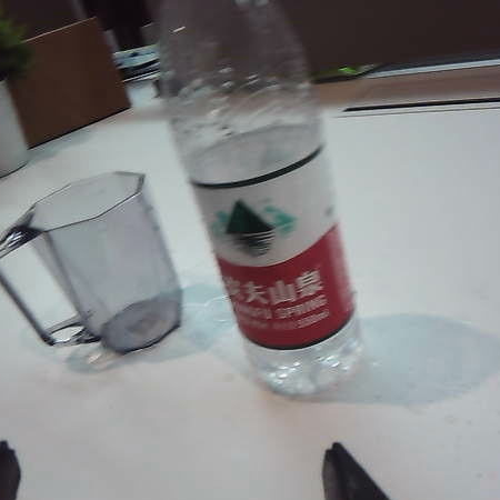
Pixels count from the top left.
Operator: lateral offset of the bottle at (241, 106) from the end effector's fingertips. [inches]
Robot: right: 0.6
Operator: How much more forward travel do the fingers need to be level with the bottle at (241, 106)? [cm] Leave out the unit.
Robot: 13.5
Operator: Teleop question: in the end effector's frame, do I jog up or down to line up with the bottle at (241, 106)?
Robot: up
